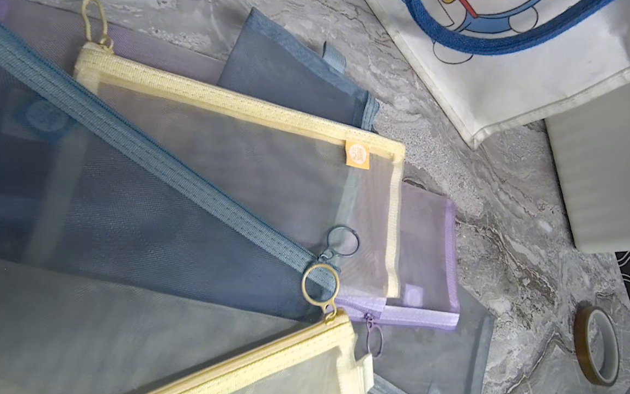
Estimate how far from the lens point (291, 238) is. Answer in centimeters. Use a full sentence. Seen from the camera, point (291, 238) lies at a depth of 22.7 centimeters.
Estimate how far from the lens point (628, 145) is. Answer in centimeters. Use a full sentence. Seen from the camera, point (628, 145) lies at a depth of 35.0 centimeters.
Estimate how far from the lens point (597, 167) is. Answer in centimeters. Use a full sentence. Seen from the camera, point (597, 167) lies at a depth of 38.4 centimeters.
